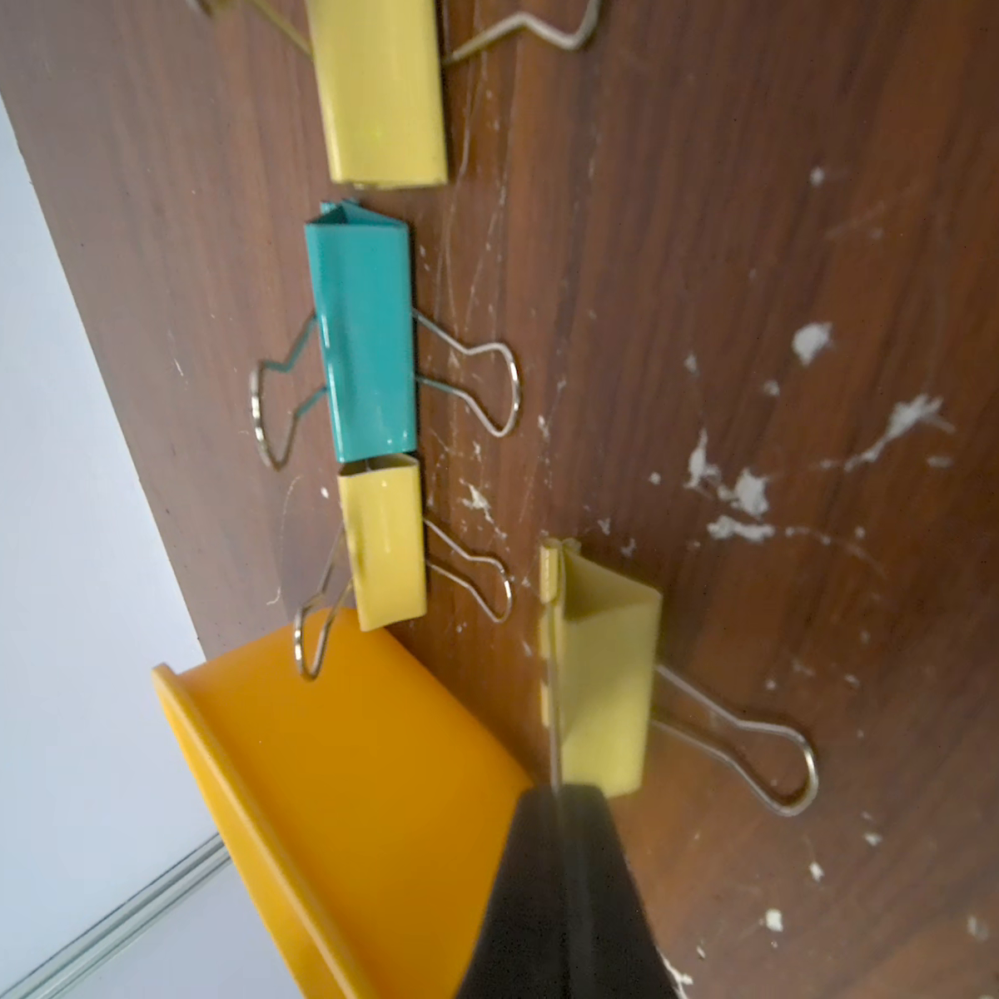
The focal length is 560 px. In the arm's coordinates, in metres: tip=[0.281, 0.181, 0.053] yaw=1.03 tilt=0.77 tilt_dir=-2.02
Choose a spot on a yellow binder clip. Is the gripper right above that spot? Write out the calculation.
Yellow binder clip: pixel (374, 39)
Where the gripper would land: (654, 699)
Gap right in the picture ≈ -0.061 m
Gap up in the picture ≈ 0.107 m
Picture right, in the arm's axes = (cos(yaw), sin(yaw)) = (cos(1.03), sin(1.03)) = (0.515, 0.857)
Picture up, in the arm's axes = (-sin(yaw), cos(yaw)) = (-0.857, 0.515)
Move = gap right × picture right + gap up × picture up = -0.061 × (0.515, 0.857) + 0.107 × (-0.857, 0.515) = (-0.123, 0.003) m
Target = tip + move = (0.281, 0.181) + (-0.123, 0.003) = (0.158, 0.184) m
Distance to move = √((-0.123)² + 0.003²) = 0.123 m
Lined up (within 0.02 m)? 0.123 ≥ 0.02, so no
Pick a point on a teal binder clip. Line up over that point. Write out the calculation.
Teal binder clip: pixel (357, 244)
Where the gripper would land: (654, 699)
Gap right in the picture ≈ -0.076 m
Gap up in the picture ≈ 0.077 m
Picture right, in the arm's axes = (cos(yaw), sin(yaw)) = (cos(1.03), sin(1.03)) = (0.515, 0.857)
Picture up, in the arm's axes = (-sin(yaw), cos(yaw)) = (-0.857, 0.515)
Move = gap right × picture right + gap up × picture up = -0.076 × (0.515, 0.857) + 0.077 × (-0.857, 0.515) = (-0.105, -0.025) m
Target = tip + move = (0.281, 0.181) + (-0.105, -0.025) = (0.176, 0.156) m
Distance to move = √((-0.105)² + (-0.025)²) = 0.108 m
Lined up to begin with (within 0.02 m)? 0.108 ≥ 0.02, so no
